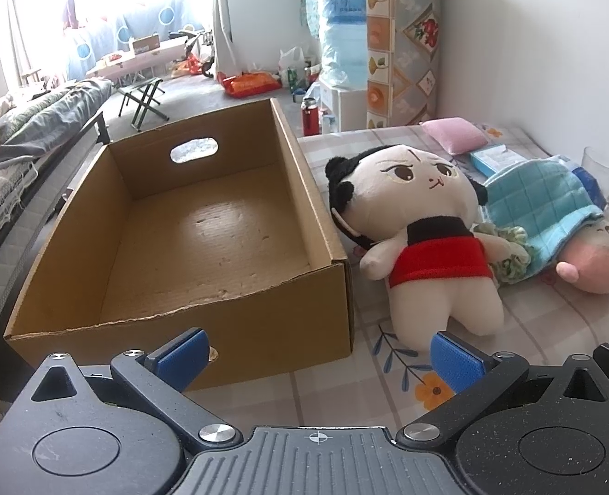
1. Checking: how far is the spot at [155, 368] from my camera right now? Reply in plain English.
Somewhere near 0.093 m.
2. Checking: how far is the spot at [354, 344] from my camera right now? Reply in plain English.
Somewhere near 0.294 m.
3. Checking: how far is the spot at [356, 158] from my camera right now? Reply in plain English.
Somewhere near 0.346 m.
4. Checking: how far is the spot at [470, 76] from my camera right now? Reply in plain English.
Somewhere near 0.725 m.
